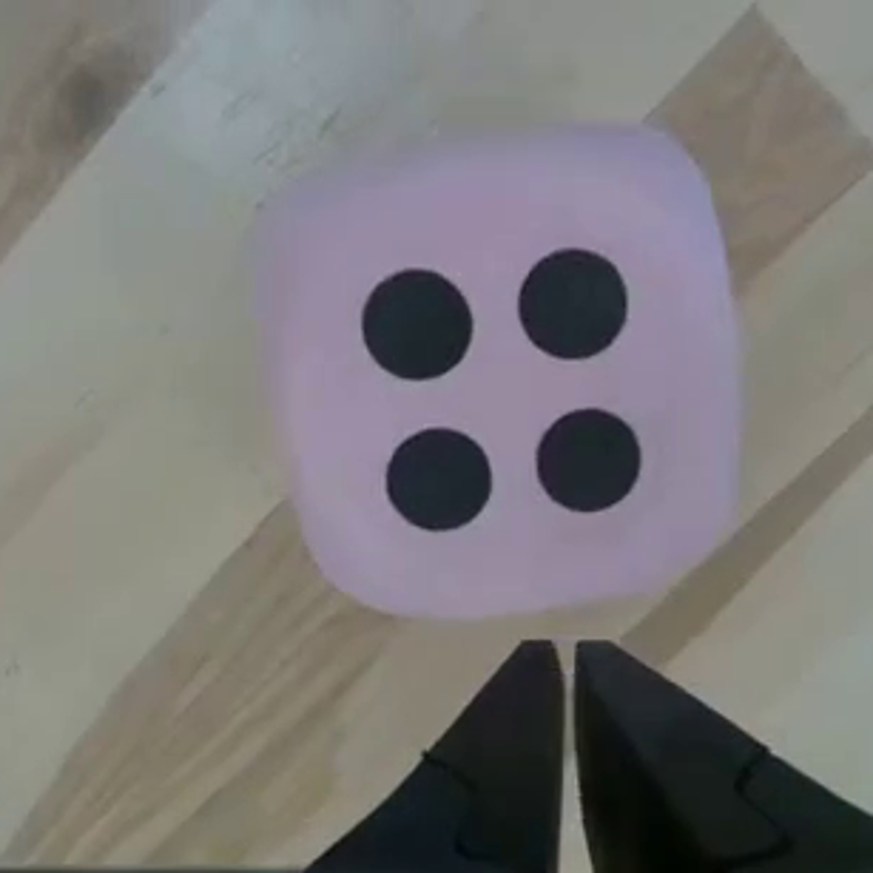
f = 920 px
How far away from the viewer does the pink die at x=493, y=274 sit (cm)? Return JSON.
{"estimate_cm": 14.4}

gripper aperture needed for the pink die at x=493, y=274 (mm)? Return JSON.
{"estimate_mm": 76}

